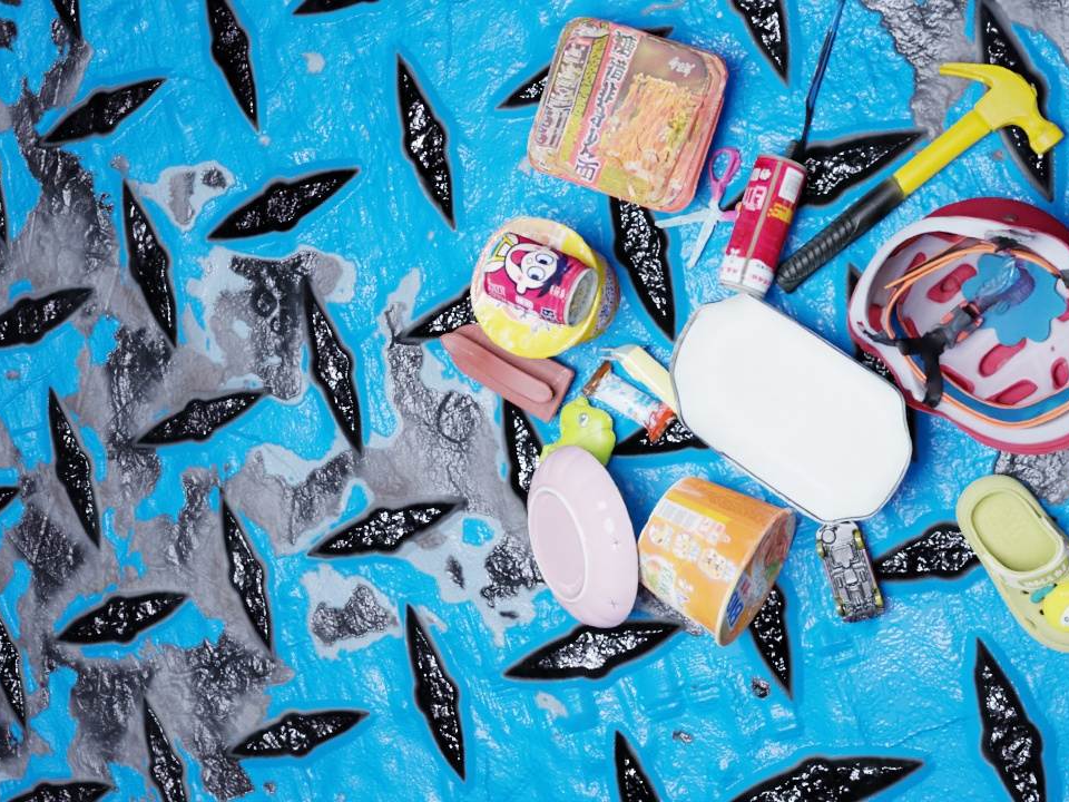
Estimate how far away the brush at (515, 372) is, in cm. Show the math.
Edges: (441, 336), (562, 401)
Actual span across the line of sight ≈ 14.9 cm
Span in the image = √((562 - 441)² + (401 - 336)²) = 137 px
Focal length ≈ 1020 px
Depth = focal length × actual span / span in the image = 1020 × 14.9 / 137 = 110.9 cm
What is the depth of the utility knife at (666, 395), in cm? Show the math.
Edges: (638, 345), (650, 454)
Actual span across the line of sight ≈ 11.4 cm
Span in the image = √((650 - 638)² + (454 - 345)²) = 110 px
Depth = focal length × actual span / span in the image = 1020 × 11.4 / 110 = 105.7 cm
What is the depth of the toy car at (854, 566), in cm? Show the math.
Edges: (833, 523), (864, 619)
Actual span across the line of sight ≈ 10.2 cm
Span in the image = √((864 - 833)² + (619 - 523)²) = 101 px
Depth = focal length × actual span / span in the image = 1020 × 10.2 / 101 = 103.0 cm
